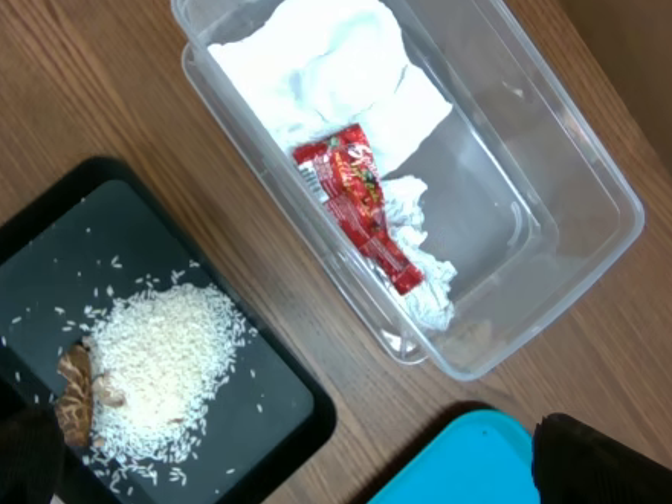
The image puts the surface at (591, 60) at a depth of 19.0 inches.
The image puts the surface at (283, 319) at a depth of 15.9 inches.
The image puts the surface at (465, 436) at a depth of 17.0 inches.
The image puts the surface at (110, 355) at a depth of 14.5 inches.
